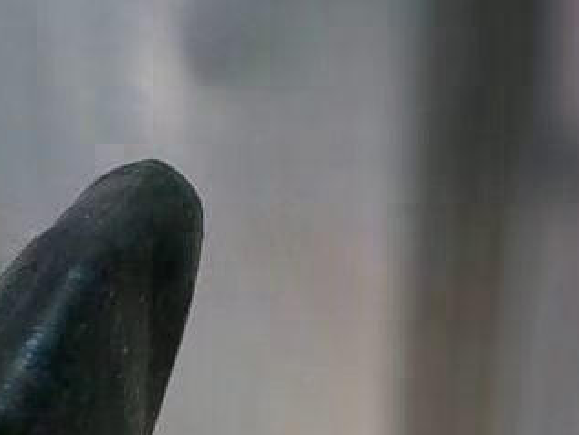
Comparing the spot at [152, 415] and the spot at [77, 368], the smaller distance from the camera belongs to the spot at [77, 368].
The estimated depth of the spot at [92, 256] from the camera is 2.9 inches.
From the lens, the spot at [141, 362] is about 3.3 inches away.
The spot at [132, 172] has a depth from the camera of 3.3 inches.
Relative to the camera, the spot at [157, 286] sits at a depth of 3.3 inches.
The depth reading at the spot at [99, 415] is 3.0 inches.
